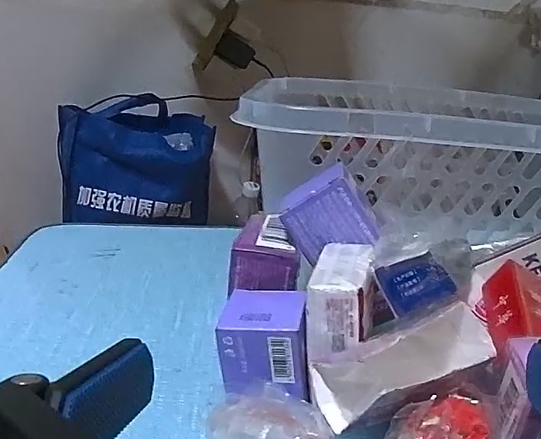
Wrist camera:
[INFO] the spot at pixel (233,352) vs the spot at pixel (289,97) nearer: spot at pixel (233,352)
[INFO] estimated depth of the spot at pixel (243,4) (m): 1.028
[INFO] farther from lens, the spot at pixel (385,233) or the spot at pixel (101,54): spot at pixel (101,54)
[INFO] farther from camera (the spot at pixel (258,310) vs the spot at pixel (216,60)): spot at pixel (216,60)
